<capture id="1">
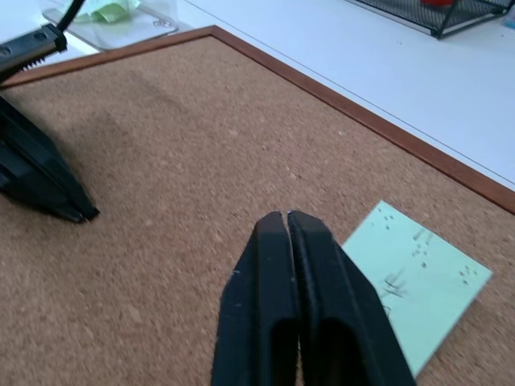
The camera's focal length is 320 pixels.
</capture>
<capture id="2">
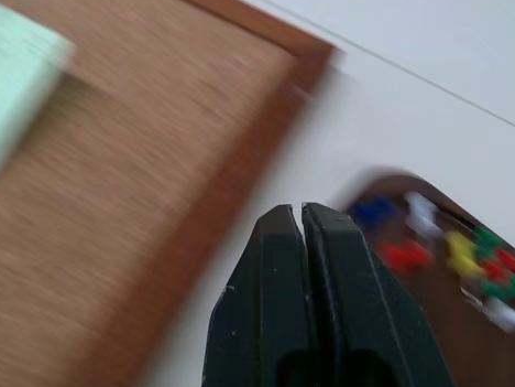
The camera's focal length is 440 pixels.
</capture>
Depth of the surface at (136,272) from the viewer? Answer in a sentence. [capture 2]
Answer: From the lens, the surface at (136,272) is about 12.9 cm away.
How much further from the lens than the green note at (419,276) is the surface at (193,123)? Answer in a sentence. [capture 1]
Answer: The camera's distance to the surface at (193,123) is greater than its distance to the green note at (419,276) by 8.4 cm.
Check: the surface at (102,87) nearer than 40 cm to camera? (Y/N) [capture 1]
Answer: Y
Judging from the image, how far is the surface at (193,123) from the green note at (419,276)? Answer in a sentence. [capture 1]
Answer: Measured in 3D, the distance from the surface at (193,123) to the green note at (419,276) is 16.3 cm.
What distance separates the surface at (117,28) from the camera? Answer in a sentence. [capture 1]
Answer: The camera is separated from the surface at (117,28) by 33.4 cm.
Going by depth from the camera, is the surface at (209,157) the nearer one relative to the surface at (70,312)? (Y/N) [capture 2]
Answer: N
